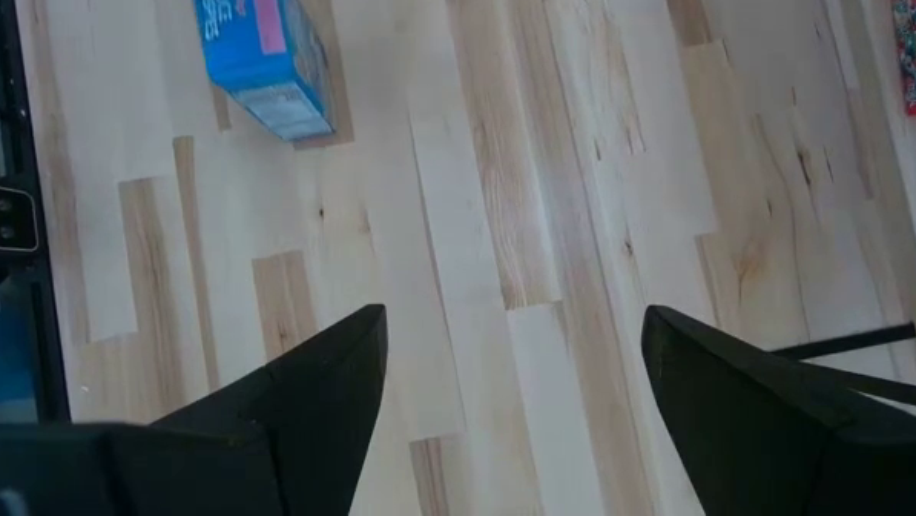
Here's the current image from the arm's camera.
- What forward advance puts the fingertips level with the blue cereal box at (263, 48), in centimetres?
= 17.8
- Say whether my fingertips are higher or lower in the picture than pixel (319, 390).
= higher
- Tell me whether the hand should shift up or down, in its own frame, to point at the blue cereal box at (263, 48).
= up
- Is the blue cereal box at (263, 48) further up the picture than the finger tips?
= yes
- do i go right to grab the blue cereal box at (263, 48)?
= no
